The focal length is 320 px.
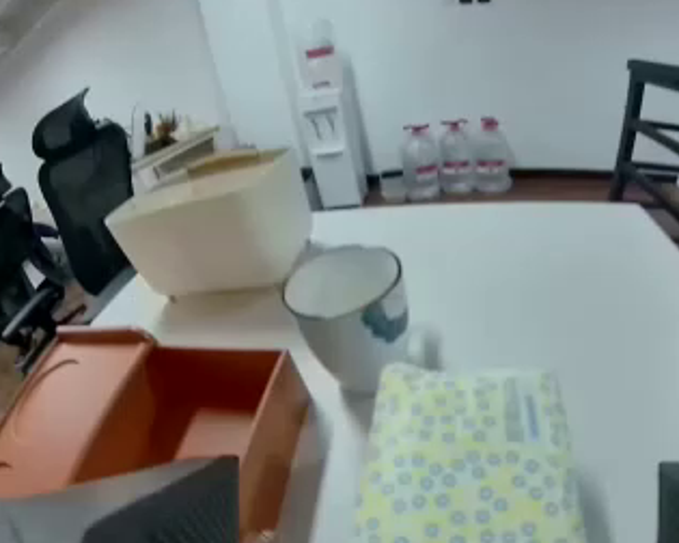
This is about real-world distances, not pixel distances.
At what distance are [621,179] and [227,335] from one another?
4.637 feet

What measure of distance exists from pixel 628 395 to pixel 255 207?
378 millimetres

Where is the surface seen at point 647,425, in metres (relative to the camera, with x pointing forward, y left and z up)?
(0.143, -0.210, -0.108)

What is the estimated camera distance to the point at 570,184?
6.585 ft

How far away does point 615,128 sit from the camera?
68.53 inches

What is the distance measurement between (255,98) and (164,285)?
8.020ft

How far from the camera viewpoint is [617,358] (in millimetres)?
194

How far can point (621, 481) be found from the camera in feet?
0.411

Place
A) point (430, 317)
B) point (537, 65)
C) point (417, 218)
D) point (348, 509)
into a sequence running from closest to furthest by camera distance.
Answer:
point (348, 509) → point (430, 317) → point (417, 218) → point (537, 65)

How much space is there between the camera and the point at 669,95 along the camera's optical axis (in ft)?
4.541

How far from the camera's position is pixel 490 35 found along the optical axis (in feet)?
5.909

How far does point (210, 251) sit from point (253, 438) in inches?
9.74

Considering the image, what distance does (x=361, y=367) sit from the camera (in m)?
0.217

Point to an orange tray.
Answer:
(134, 408)

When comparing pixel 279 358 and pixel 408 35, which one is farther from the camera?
pixel 408 35

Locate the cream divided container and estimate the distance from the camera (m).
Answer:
[214,218], 0.352 m

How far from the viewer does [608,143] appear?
1812 millimetres

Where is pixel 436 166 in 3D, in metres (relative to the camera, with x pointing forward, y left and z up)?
(2.203, -0.648, 0.754)

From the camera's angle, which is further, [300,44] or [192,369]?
[300,44]

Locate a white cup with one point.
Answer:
(345,307)

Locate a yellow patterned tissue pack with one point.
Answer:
(468,522)
